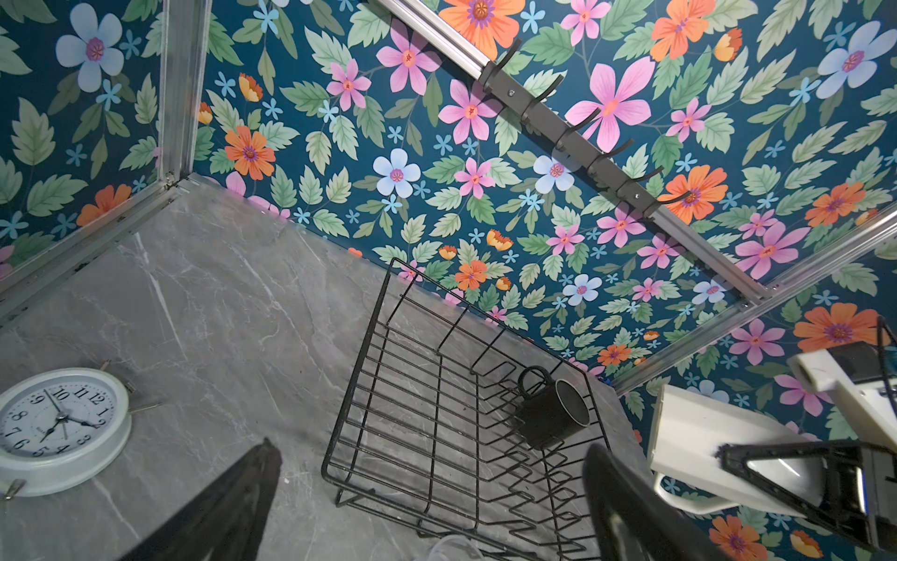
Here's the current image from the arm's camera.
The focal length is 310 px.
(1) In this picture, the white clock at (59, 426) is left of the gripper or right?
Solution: left
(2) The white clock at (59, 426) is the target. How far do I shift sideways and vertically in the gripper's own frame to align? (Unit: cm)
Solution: left by 30.6 and down by 12.7
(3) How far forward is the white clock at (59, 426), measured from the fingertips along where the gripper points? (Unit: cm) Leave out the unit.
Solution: 12.5
